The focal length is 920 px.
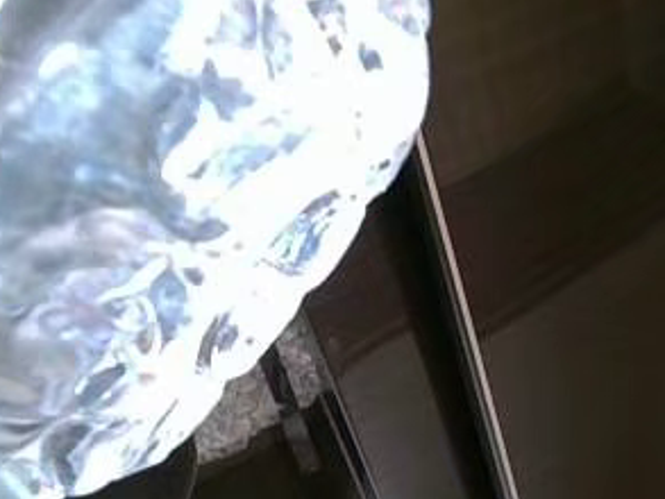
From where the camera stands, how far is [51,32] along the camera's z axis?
77 millimetres

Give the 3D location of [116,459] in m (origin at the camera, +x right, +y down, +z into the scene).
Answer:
(-0.020, 0.019, 0.085)

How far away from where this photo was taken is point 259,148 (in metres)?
0.085

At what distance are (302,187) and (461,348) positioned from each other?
33.1 centimetres

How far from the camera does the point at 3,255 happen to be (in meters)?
0.076

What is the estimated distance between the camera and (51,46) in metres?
0.077

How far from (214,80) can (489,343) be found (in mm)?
343

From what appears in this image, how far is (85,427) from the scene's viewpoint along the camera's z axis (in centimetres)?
8.0

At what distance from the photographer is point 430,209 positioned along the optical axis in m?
0.366

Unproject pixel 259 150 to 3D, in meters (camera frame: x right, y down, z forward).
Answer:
(-0.006, -0.009, 0.085)

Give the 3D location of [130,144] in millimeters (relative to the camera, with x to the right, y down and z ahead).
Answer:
(-17, -9, 79)

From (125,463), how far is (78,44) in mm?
37

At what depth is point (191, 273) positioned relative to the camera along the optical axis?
0.276 feet

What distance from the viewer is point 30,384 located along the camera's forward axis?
0.077 metres

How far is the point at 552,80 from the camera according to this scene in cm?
36.0
